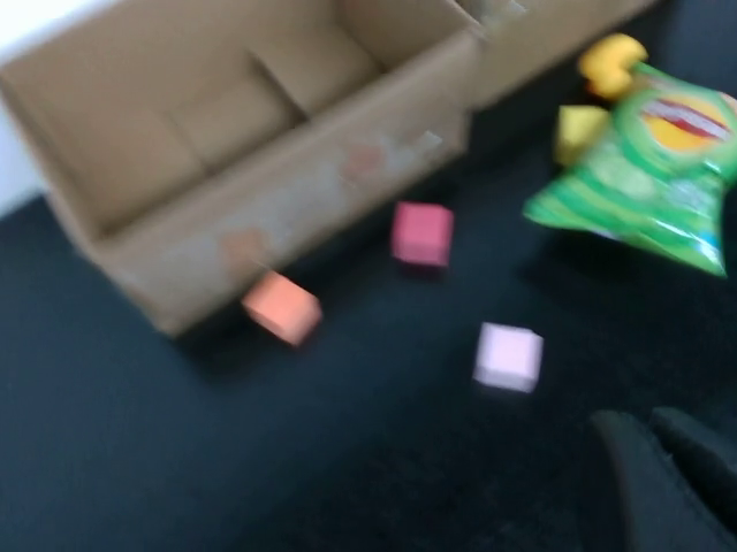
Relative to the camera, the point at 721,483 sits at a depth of 0.088 m.
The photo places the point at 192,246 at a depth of 0.492 m.
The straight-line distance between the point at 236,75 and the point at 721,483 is 0.669 m.
